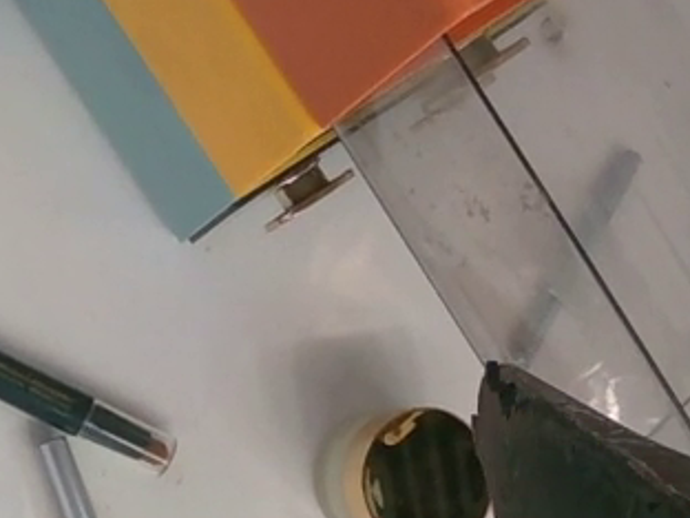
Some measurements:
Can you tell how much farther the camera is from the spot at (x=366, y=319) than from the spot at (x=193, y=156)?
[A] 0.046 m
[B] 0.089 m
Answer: B
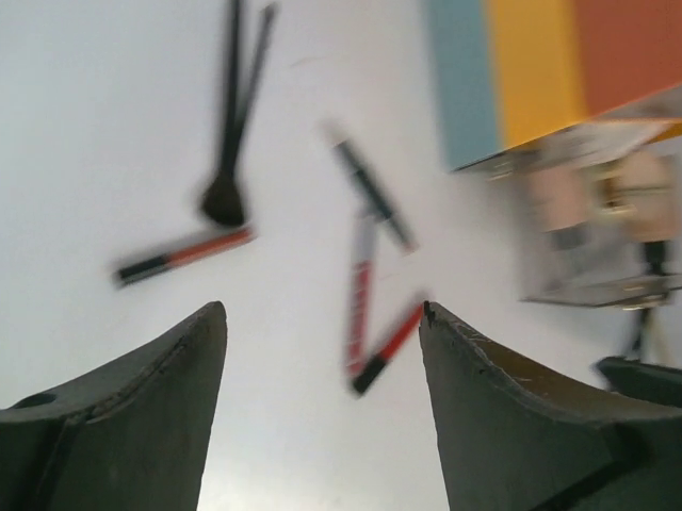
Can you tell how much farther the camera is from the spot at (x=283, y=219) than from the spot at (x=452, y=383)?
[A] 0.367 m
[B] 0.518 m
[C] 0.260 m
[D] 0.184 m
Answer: C
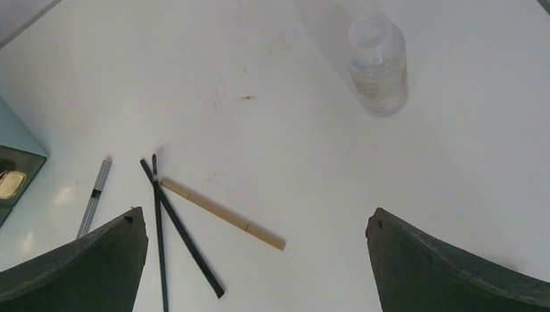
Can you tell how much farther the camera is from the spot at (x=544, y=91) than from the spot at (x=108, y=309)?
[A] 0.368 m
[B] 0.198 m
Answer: B
